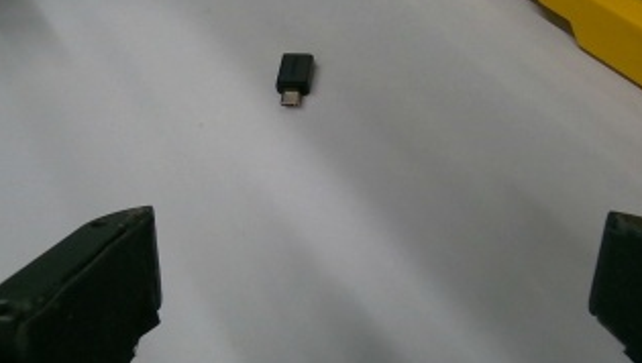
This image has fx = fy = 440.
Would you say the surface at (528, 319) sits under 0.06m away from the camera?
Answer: No.
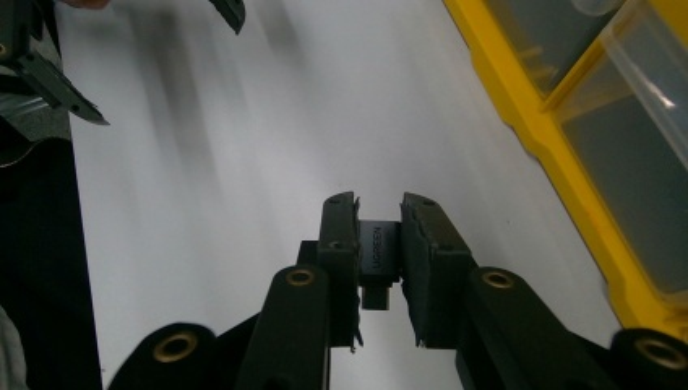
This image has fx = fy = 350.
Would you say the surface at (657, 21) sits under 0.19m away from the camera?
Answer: Yes.
